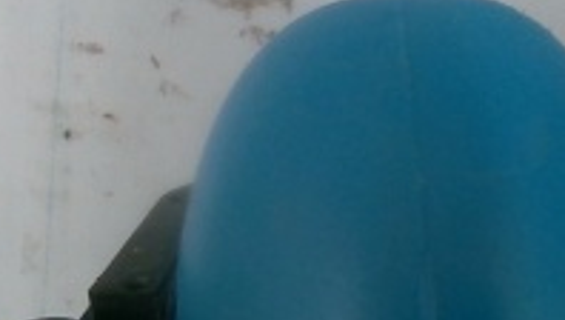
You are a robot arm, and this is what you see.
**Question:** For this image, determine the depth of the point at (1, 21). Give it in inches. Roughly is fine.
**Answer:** Approx. 9 inches

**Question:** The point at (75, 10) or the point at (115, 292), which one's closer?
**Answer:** The point at (115, 292)

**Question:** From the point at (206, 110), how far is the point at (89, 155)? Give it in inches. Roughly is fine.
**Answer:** Approx. 2 inches

